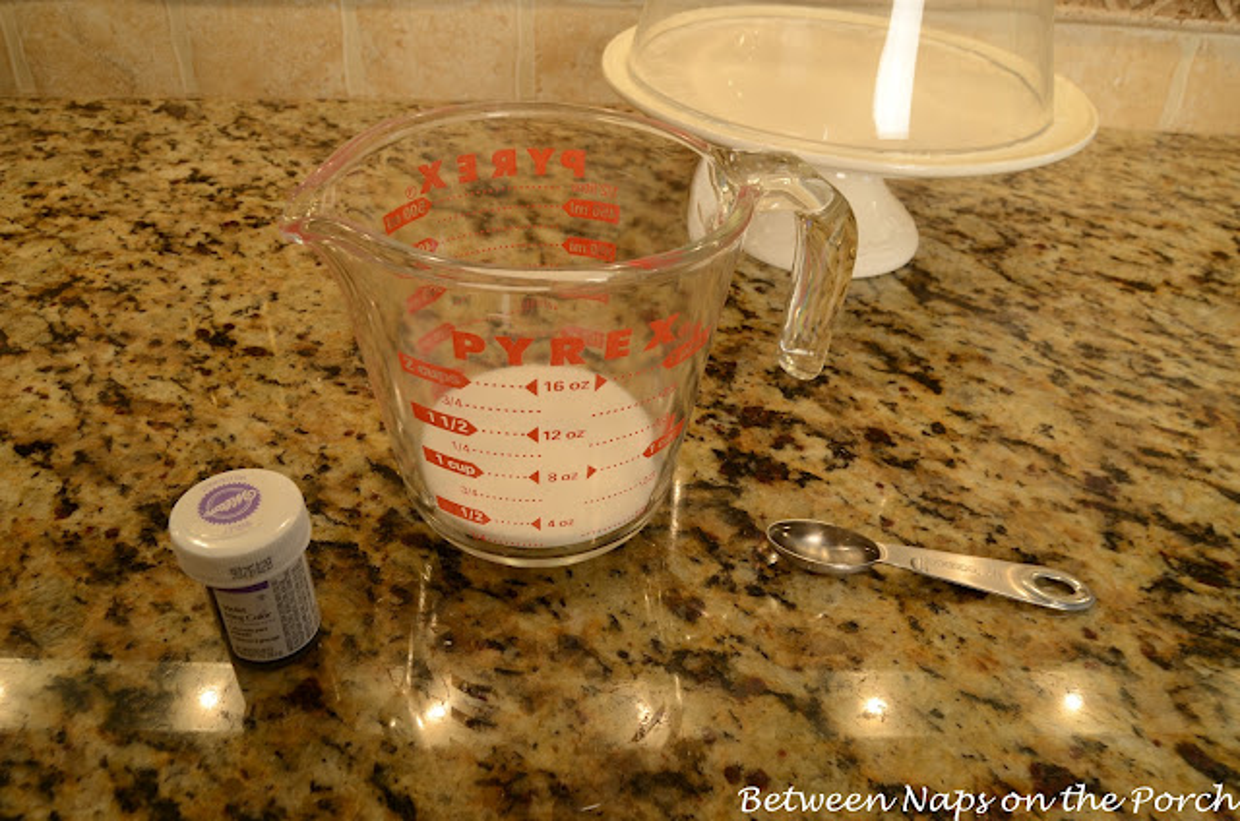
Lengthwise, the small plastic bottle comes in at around 5.3 centimetres.
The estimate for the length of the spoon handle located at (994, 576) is 6.9 centimetres.
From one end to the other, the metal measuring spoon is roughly 10.4 centimetres.
